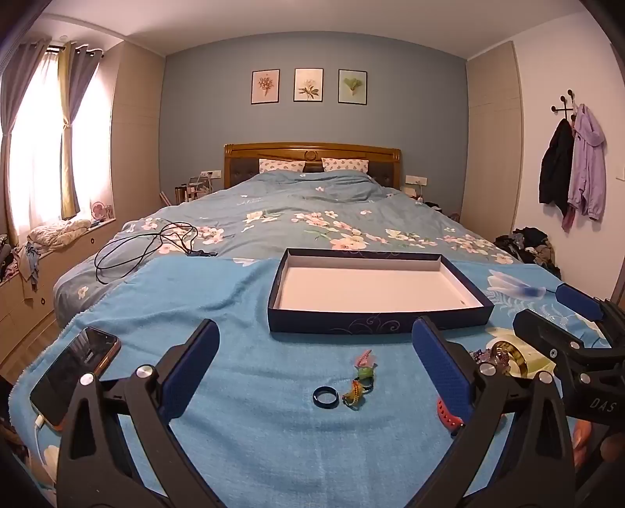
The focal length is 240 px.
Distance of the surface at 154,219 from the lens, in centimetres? 99.5 cm
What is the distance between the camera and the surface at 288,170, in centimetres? 211.0 cm
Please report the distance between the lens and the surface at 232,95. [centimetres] 206.7 cm
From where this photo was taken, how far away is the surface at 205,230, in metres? 0.942 m
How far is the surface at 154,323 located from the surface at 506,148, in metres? 2.545 m
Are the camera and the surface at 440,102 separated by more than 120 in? nope
